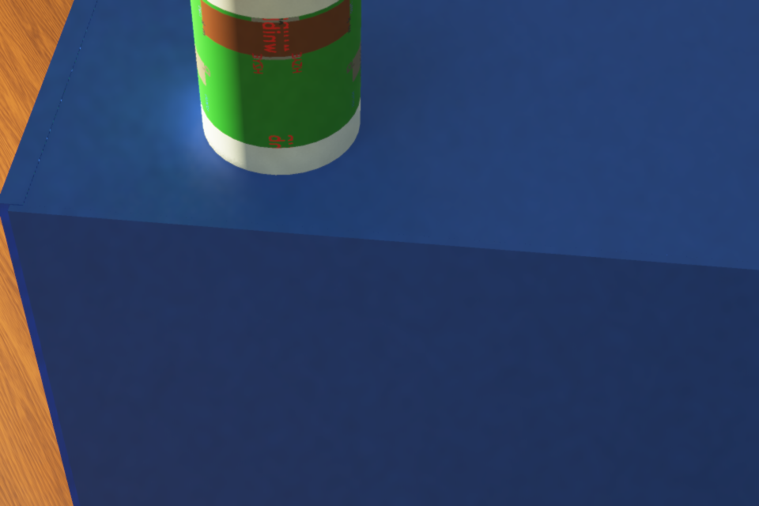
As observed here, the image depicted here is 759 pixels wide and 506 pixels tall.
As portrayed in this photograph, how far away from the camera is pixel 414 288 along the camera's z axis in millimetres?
593

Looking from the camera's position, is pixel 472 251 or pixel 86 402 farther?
pixel 86 402

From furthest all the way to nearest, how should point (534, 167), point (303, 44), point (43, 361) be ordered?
1. point (43, 361)
2. point (534, 167)
3. point (303, 44)

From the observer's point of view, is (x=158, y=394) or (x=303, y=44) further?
(x=158, y=394)

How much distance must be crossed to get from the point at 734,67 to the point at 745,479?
0.186 m

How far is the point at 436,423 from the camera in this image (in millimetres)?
658

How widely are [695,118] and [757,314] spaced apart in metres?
0.092

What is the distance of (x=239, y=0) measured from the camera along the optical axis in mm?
535

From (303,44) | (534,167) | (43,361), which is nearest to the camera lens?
(303,44)

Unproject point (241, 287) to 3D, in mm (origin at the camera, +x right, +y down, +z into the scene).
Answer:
(-57, 14, 602)

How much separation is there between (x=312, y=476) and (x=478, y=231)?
0.181 m

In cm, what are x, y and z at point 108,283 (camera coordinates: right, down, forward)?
(-11.2, 1.3, 60.8)

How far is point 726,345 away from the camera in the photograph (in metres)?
0.600

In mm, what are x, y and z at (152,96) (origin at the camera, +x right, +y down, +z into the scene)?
(-97, -67, 629)

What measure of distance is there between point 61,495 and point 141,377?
1.500 feet

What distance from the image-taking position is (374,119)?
0.621m

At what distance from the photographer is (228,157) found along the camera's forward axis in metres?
0.600

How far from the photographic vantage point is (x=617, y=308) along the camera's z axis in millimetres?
590

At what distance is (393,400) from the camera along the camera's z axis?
25.54 inches

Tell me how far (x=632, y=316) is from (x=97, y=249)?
0.218 meters

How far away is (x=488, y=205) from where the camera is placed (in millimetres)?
587

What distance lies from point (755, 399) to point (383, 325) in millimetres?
162

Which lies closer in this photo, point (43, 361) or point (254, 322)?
point (254, 322)
